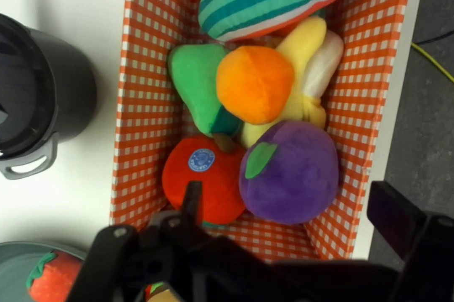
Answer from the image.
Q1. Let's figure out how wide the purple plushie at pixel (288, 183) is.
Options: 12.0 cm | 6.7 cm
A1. 6.7 cm

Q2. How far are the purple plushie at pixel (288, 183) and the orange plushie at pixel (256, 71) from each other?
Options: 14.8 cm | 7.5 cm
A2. 7.5 cm

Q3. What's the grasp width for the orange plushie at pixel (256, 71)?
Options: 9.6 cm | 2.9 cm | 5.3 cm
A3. 5.3 cm

